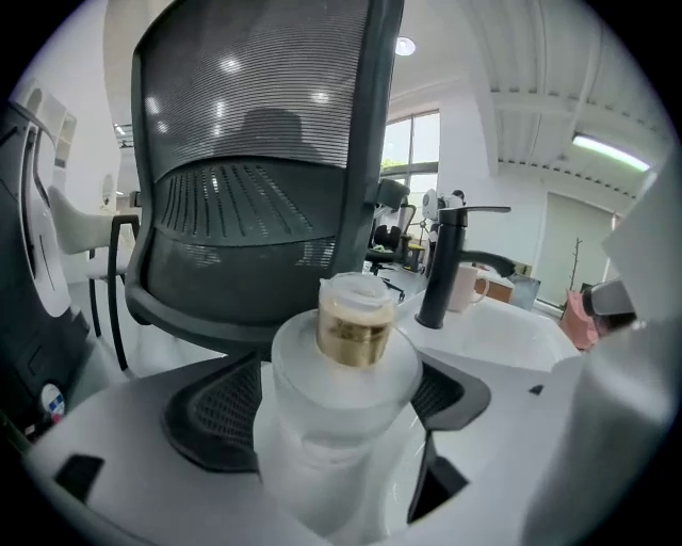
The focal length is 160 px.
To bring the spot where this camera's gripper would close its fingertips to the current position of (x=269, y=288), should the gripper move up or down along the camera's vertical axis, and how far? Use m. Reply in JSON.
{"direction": "up", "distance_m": 0.032}

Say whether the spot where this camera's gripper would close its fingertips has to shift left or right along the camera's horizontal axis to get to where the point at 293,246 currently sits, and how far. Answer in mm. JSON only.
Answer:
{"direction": "left", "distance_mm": 67}

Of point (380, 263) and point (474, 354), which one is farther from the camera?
point (380, 263)

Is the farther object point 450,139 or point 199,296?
point 450,139

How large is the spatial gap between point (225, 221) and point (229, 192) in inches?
1.60

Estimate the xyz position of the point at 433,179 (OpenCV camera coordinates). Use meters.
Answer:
(2.241, -2.204, 3.195)

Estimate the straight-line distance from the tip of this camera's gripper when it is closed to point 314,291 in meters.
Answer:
0.106

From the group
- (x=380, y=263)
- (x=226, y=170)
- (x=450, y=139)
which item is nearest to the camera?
(x=226, y=170)

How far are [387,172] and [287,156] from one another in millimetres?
5021

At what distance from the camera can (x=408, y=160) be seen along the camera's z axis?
3588 mm

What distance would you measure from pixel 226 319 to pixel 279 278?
0.097 m

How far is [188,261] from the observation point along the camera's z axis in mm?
201

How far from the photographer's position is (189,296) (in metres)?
0.191

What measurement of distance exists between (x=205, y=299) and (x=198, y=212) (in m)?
0.131

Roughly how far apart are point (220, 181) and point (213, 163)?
1.07 inches

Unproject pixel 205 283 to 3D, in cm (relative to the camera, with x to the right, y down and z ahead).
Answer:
(-19.6, 1.6, 19.8)

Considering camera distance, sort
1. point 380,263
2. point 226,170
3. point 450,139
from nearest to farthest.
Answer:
point 226,170, point 380,263, point 450,139

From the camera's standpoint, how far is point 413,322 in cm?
23.0

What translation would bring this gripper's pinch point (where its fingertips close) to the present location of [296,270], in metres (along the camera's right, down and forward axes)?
(-0.062, -0.056, 0.095)

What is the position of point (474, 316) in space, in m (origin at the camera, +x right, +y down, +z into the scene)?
(0.291, 0.093, 0.278)

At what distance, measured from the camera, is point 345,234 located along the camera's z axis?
203 millimetres

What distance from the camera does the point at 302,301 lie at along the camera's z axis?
0.669ft

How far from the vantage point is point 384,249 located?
5.765 ft

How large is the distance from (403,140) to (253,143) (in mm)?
5261

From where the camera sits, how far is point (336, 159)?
0.169 m

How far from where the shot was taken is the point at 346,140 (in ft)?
0.509

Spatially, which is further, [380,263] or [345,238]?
[380,263]
